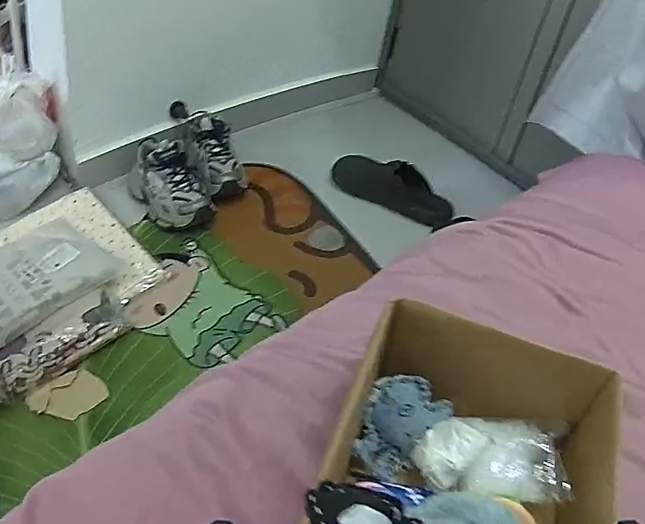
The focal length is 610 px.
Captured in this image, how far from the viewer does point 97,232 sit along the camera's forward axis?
1157 mm

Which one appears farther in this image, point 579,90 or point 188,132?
point 188,132

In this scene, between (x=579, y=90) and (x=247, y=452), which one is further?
(x=579, y=90)

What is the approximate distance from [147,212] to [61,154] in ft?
0.871

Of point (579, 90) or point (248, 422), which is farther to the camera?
point (579, 90)

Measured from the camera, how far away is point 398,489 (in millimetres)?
344

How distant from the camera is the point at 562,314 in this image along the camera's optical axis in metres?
0.498

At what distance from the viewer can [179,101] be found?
1347 mm

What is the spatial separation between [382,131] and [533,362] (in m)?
1.314

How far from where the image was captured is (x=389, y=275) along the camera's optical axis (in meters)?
0.524

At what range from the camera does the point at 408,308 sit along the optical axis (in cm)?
37.2

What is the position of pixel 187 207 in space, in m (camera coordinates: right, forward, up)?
(-0.265, 1.177, 0.113)

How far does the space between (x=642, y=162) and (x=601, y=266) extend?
0.261 m

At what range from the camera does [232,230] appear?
1229mm

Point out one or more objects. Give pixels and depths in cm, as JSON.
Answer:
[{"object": "black slipper", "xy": [394, 185], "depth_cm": 131.4}, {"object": "blue-grey felt toy", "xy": [401, 414], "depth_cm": 37.0}, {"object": "open cardboard box", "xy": [587, 492], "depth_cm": 31.6}, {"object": "green mat", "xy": [172, 336], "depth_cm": 101.6}]

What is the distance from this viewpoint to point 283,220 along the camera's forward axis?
4.165ft

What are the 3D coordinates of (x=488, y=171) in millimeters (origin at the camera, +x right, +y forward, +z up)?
(416, 1527, 241)

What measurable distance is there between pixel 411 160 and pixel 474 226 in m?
0.964
